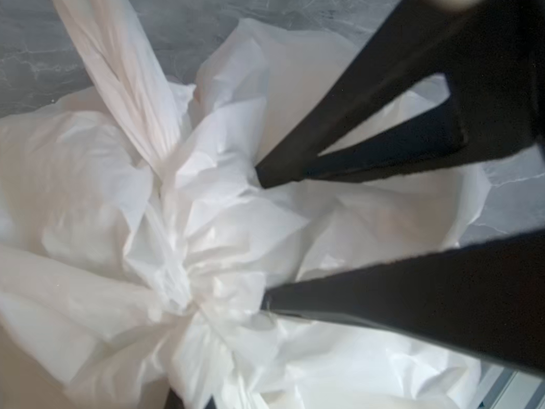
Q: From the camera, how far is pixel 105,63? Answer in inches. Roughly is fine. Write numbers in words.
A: Three inches
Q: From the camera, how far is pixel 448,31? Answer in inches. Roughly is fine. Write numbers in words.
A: Three inches
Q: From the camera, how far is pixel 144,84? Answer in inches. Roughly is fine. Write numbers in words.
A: Four inches
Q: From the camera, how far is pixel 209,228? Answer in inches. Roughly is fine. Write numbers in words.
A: Four inches
